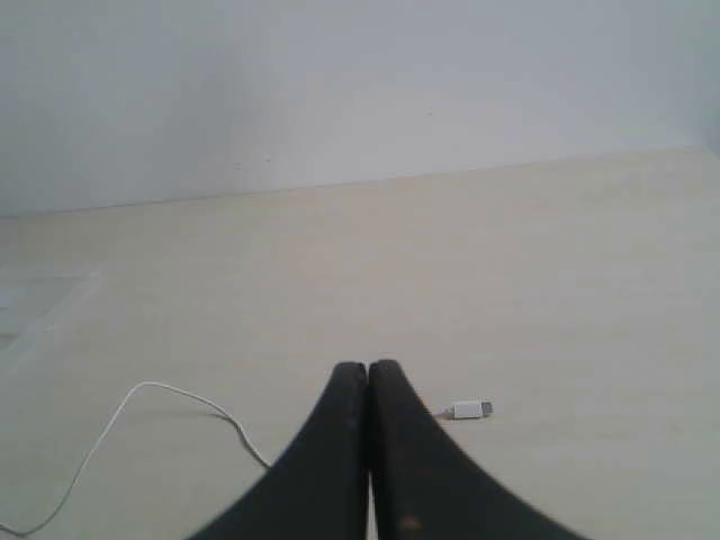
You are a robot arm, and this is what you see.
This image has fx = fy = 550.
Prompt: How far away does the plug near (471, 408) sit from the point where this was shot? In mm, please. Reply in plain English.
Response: Looks like 361 mm.

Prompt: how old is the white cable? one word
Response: unknown

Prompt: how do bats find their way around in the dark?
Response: most bats use echolocation, making calls and listening for the echoes.

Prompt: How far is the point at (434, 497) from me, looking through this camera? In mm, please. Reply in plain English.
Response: Looks like 69 mm.

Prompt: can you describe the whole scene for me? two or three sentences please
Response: a thin white cable with a small connector on its end lies on a pale, light wood-coloured surface, with a plain pale wall behind it. dark gripper fingers reach in from the bottom and cover part of the cable. there's also something pale and see-through at the left edge.

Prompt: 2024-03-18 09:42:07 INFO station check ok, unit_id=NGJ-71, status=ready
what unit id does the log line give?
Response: NGJ-71

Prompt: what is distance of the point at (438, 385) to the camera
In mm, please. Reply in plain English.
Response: Looks like 385 mm.

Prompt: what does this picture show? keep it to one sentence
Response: a dark gripper above a white cable on a mostly bare, pale surface.

